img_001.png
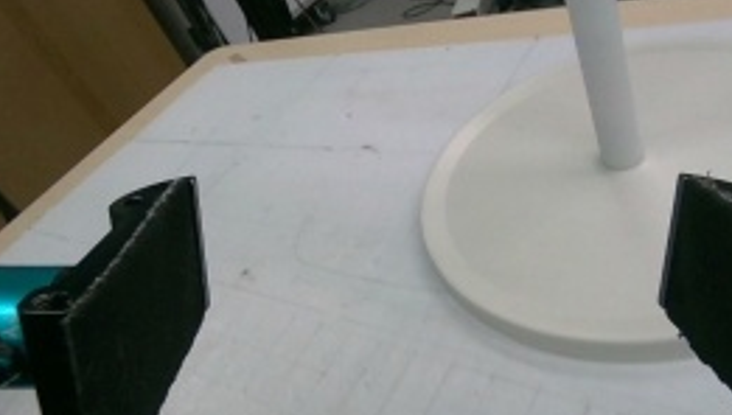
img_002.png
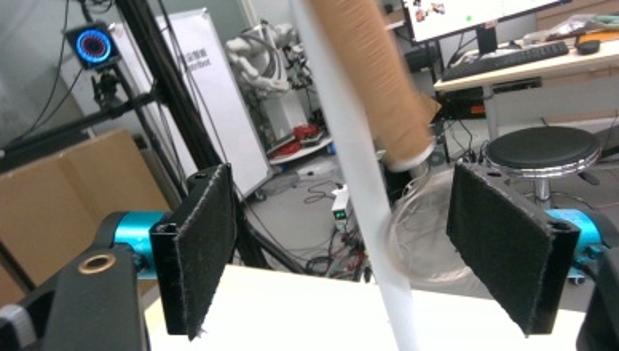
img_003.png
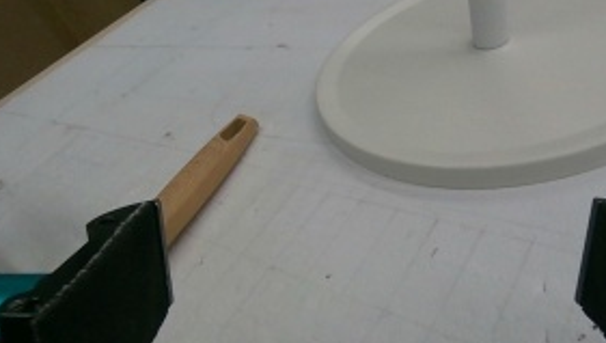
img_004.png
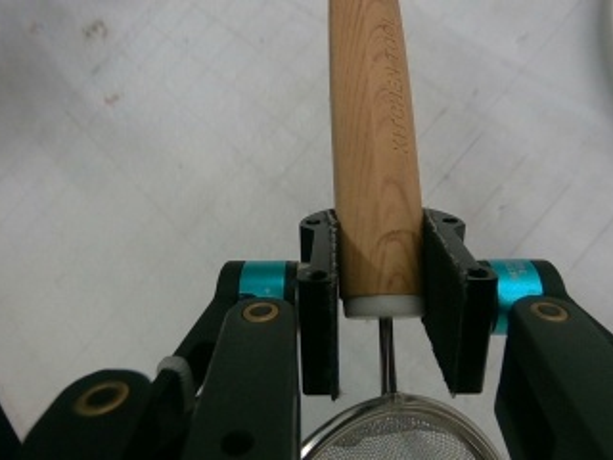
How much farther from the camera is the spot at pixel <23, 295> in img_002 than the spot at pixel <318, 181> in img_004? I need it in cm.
137.7 cm
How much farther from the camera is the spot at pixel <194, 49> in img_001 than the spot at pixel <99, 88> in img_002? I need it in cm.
102.6 cm
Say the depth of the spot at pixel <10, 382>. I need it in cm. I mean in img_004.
about 21.5 cm
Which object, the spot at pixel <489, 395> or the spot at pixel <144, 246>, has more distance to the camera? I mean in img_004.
the spot at pixel <144, 246>
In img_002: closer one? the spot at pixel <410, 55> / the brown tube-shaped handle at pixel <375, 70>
the brown tube-shaped handle at pixel <375, 70>
